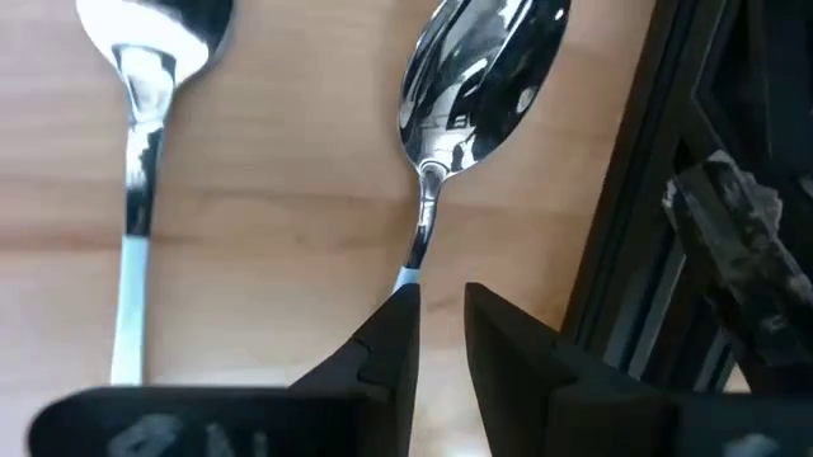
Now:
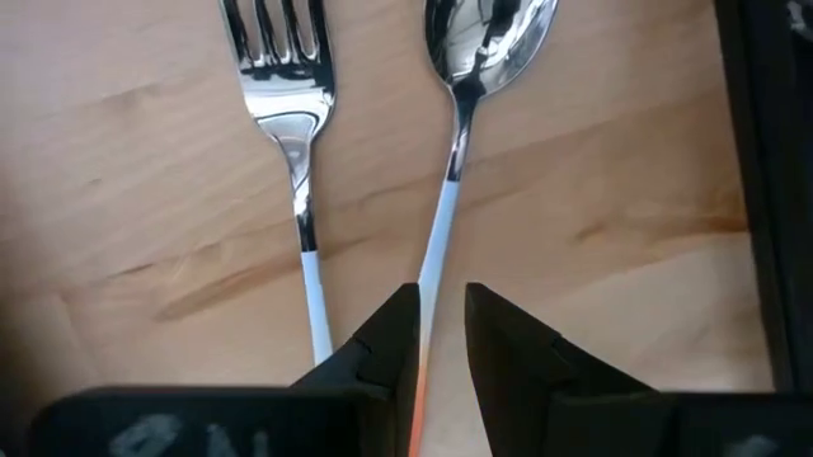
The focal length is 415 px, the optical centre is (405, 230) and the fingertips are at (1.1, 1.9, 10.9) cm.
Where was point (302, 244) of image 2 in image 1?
[129, 222]
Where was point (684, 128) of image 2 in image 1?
[551, 237]
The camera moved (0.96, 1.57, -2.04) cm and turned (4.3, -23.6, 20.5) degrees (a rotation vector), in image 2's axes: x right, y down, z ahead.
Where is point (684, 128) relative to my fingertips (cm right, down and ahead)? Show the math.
Same point in image 1: (551, 237)
Lens distortion: small
With the camera's turn undone = (551, 237) rotated by (-4.3, 23.6, -20.5) degrees = (784, 172)
Shift in x = 784 - 684 = 100 px
Pixels from centre = 784 - 405 = 379 px
Depth = (focal length * move right - pixels from centre * move ahead) / shift = (415 * 0.96 - 379 * (-2.04)) / 100 = (398.4 - (-773.16)) / 100 = 1171.56 / 100 = 11.7 cm
Right of the camera = (x - centre x) * depth / focal length = (684 - 405) * 11.7 / 415 = 7.9 cm
Down from the camera = (y - centre y) * depth / focal length = (128 - 230) * 11.7 / 415 = -2.9 cm
From the fingertips = (right, down, depth) - fingertips = (7.9, -2.9, 11.7) - (1.1, 1.9, 10.9) = (6.8, -4.8, 0.8) cm
Between the fingers? no
